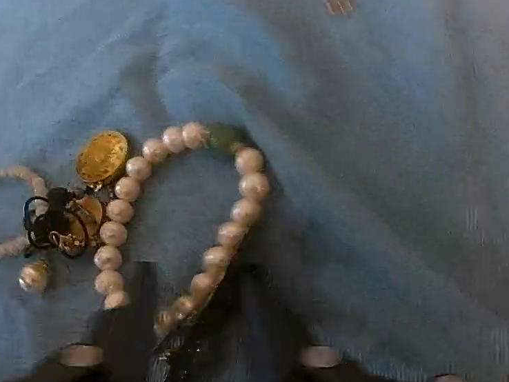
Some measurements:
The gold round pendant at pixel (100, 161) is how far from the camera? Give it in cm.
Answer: 17.3 cm.
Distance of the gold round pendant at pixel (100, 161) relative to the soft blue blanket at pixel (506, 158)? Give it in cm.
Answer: 15.3 cm.
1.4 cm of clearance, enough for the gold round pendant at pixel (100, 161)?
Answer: No.
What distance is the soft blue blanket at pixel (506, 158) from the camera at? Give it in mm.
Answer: 107 mm.
